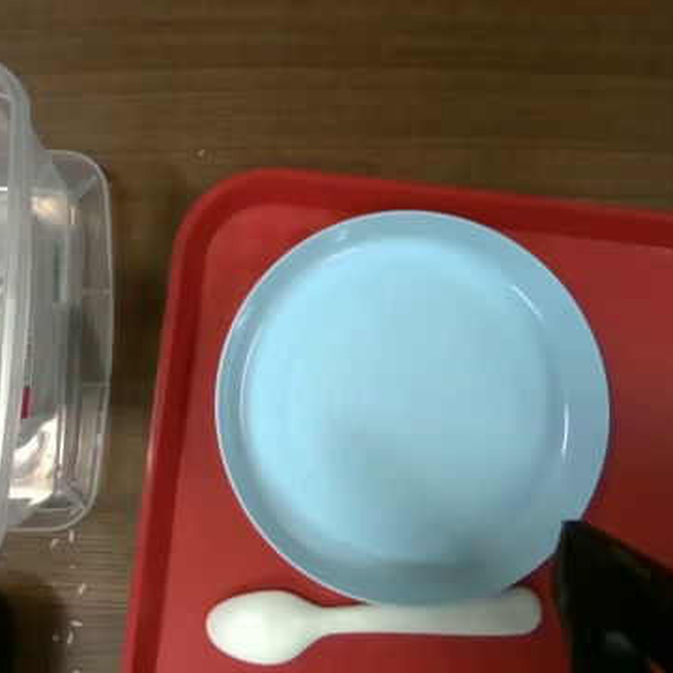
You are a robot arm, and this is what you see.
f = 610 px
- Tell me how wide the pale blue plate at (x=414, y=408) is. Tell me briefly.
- Best guess: 18.4 cm.
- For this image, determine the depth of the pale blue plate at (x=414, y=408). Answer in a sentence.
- The pale blue plate at (x=414, y=408) sits about 30.0 cm away.
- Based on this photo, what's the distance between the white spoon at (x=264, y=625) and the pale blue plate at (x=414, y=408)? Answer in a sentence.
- That's roughly 12.5 cm.
